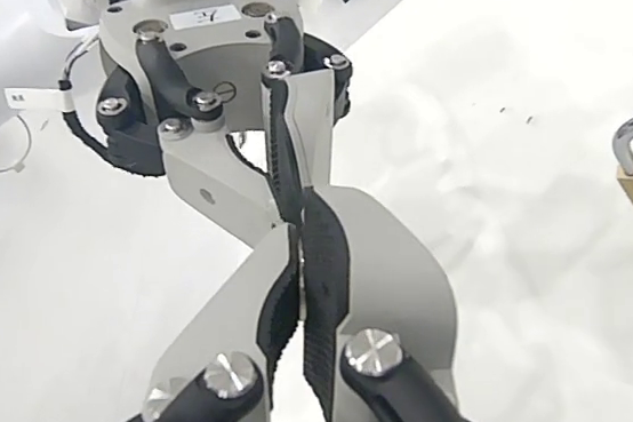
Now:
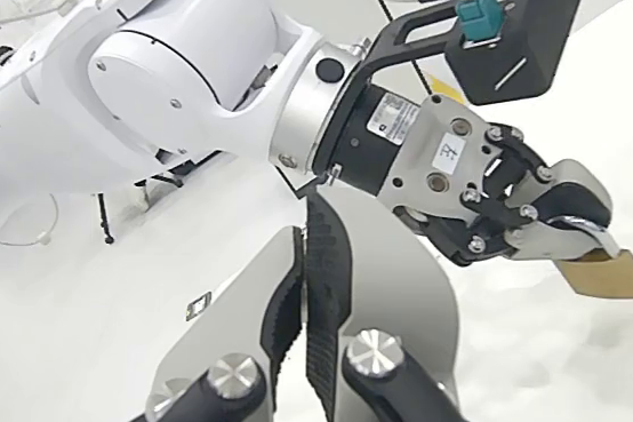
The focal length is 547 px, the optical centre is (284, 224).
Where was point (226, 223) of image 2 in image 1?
hidden
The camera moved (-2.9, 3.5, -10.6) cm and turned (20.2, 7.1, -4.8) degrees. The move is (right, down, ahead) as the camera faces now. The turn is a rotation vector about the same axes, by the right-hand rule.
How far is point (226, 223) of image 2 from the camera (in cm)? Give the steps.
In image 1: hidden, so can't triangulate
Depth ≈ 282.9 cm
